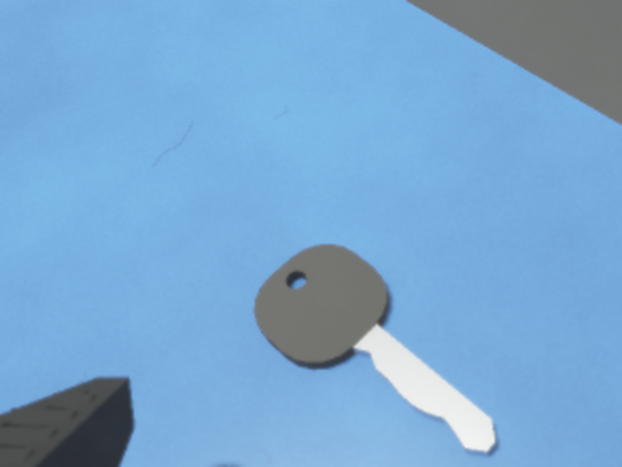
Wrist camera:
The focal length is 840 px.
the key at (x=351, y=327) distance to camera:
0.15 metres
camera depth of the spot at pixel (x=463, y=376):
0.15 metres
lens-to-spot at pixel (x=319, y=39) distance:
0.20 metres
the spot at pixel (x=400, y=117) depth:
0.18 metres
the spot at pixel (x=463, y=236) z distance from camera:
0.16 metres
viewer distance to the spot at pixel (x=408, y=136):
0.18 metres
